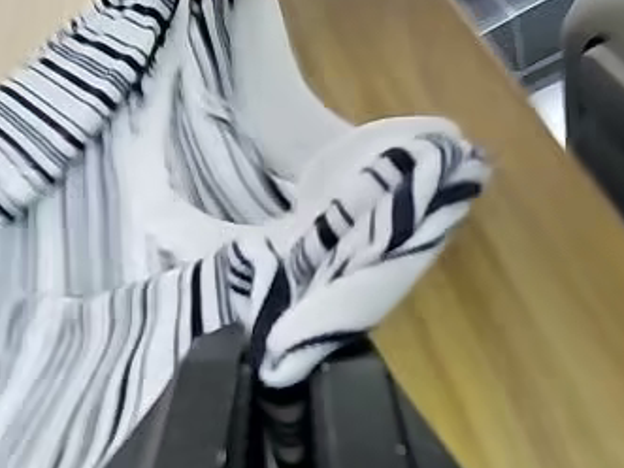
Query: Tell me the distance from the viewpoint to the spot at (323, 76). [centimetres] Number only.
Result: 19.2
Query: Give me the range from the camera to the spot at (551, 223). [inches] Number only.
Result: 5.2
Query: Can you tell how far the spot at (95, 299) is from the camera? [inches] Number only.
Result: 6.3
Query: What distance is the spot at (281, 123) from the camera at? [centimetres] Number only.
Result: 16.9
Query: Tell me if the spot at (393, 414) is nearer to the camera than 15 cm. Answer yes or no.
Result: yes
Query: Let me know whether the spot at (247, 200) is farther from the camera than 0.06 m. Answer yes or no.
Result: yes
